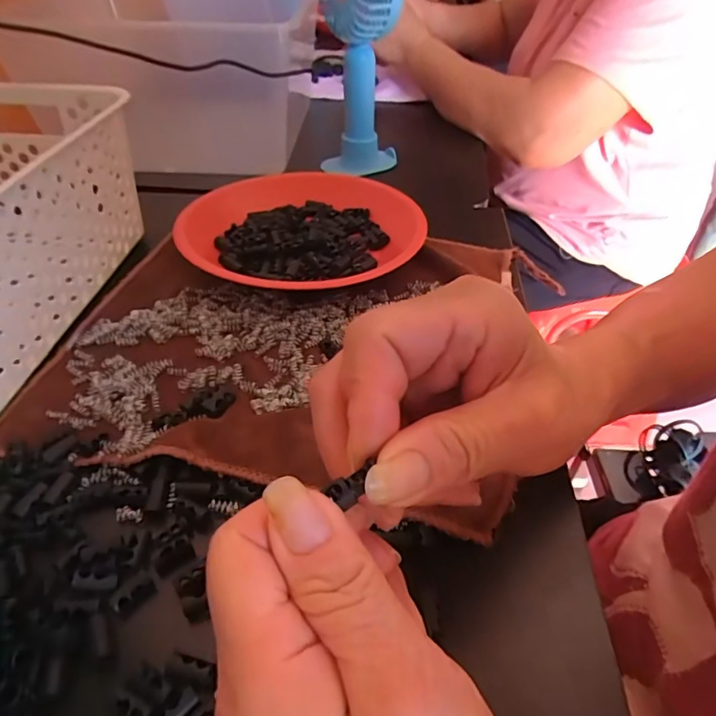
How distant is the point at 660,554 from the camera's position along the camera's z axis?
30.9cm

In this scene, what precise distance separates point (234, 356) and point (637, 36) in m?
0.582

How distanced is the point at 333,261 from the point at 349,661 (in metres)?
0.314

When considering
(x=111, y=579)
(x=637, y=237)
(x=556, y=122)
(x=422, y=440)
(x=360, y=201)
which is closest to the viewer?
(x=422, y=440)

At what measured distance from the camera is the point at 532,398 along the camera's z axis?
0.544 ft

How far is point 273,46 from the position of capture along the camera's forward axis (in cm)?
55.7

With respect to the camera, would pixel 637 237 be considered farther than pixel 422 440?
Yes

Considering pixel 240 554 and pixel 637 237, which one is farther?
pixel 637 237

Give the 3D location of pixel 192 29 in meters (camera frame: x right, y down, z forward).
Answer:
(-0.155, -0.309, 0.485)

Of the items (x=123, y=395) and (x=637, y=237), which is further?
(x=637, y=237)

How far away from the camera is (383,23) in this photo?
472 millimetres

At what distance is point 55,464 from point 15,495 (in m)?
0.023

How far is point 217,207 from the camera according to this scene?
443 mm

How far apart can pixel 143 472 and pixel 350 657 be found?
0.185 metres

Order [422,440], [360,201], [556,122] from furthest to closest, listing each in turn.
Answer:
[556,122]
[360,201]
[422,440]

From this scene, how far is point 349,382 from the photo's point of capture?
15.9 cm

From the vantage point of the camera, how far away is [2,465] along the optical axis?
0.895 feet

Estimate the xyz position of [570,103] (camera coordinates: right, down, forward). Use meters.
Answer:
(0.243, -0.291, 0.590)

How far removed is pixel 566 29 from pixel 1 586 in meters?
0.896

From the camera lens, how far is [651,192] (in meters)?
0.759

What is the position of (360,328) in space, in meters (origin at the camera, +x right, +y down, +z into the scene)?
(0.001, -0.009, 0.159)

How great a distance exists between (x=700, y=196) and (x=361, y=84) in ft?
1.883

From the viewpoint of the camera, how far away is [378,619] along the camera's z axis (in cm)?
12.5
